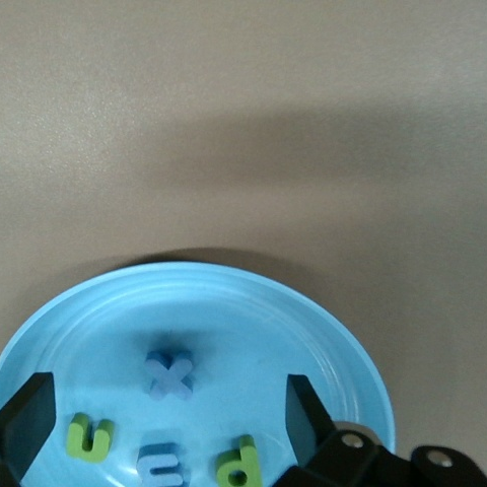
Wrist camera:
- Tell me the sideways offset of the small green foam letter near (80, 446) relative to the end effector.
- Left by 51 millimetres.
- Sideways move to line up with the blue plate near (251, 332), please.
- Right by 38 millimetres.
- Tell me the up/down offset of the small green foam letter near (80, 446) relative to the end effector's line of sight in the wrist image.
- Down by 49 millimetres.
